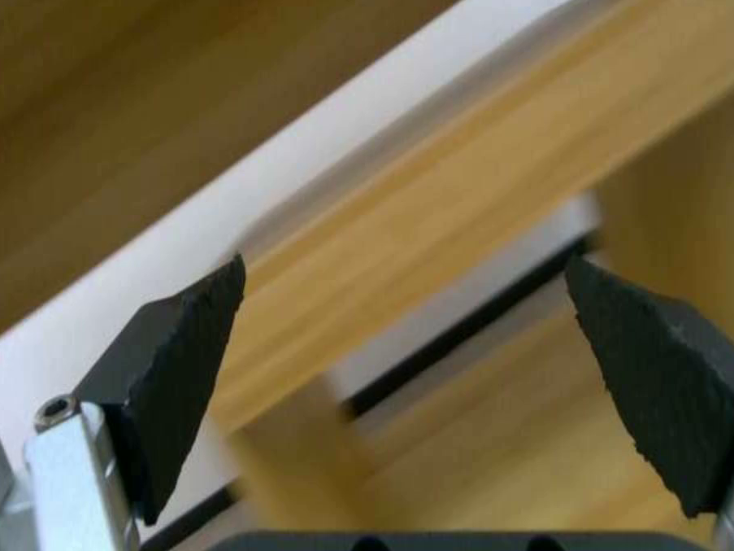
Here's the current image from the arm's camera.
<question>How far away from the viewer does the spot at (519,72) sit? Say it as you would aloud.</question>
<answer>Twelve inches.</answer>
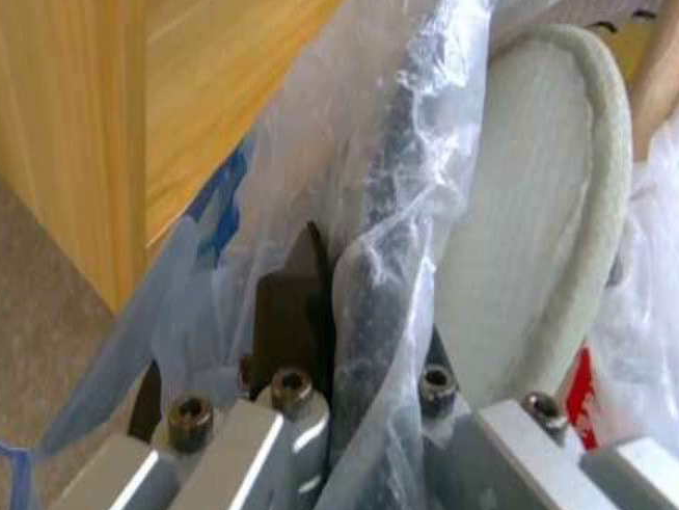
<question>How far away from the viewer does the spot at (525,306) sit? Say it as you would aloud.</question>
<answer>Six inches.</answer>
